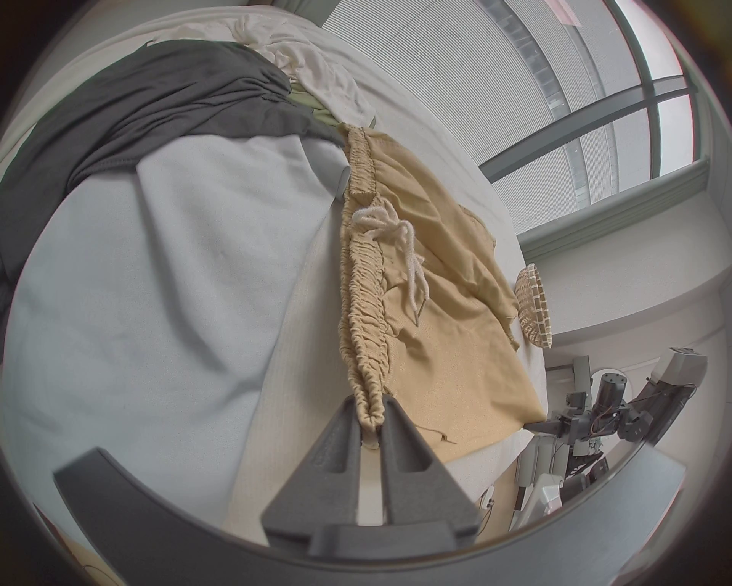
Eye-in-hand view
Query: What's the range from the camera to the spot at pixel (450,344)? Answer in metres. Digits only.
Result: 0.209
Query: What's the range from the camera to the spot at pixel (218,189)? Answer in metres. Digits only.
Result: 0.095
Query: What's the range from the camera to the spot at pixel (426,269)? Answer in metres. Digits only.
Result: 0.205
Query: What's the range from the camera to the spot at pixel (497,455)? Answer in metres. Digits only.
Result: 0.255
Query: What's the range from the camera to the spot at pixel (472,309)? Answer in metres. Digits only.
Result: 0.241
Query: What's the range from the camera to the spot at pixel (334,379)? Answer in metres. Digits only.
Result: 0.134
